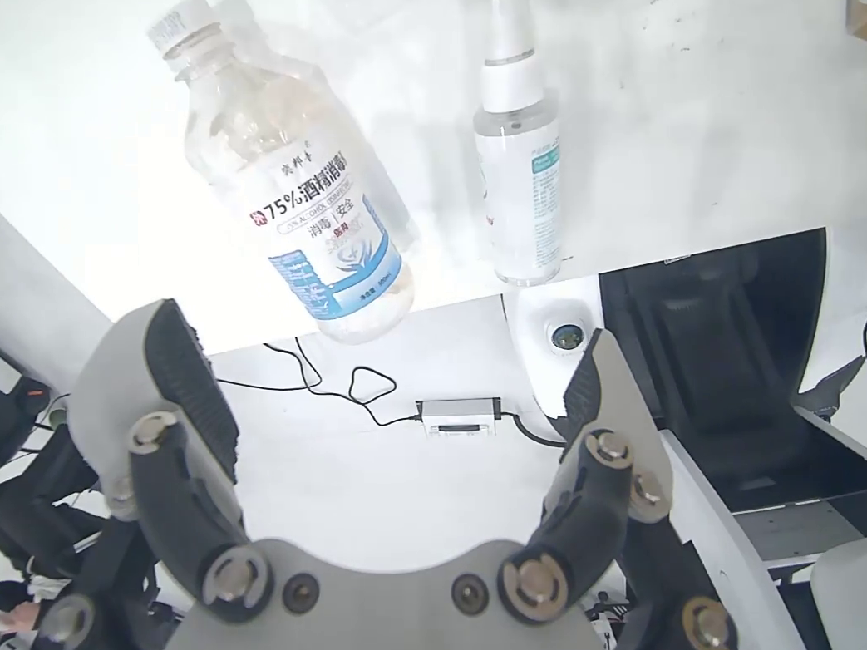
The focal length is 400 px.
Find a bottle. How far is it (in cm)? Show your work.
Position in the image: (268, 137)
Edge pixels: (169, 11), (406, 313)
Size in the image = sqrt((406 - 169)^2 + (313 - 11)^2) = 384 px
True size ≈ 17.7 cm
Depth = focal length * true size / size in the image = 400 * 17.7 / 384 = 18.4 cm
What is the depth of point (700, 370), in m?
0.64
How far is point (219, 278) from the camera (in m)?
0.30
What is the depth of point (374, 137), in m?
0.22
